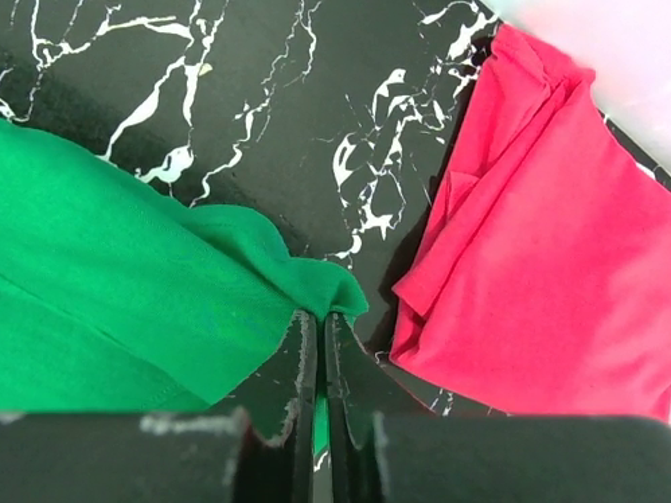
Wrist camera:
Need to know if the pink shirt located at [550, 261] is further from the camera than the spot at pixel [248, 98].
Yes.
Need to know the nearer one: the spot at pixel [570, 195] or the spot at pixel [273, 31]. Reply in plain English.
The nearer one is the spot at pixel [273, 31].
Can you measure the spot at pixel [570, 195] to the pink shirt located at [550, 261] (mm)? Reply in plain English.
Around 45 millimeters, point to point.
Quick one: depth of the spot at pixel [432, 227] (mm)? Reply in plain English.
The camera is 305 millimeters from the spot at pixel [432, 227].
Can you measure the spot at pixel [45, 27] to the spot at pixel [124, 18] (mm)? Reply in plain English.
Straight line: 34 millimeters.
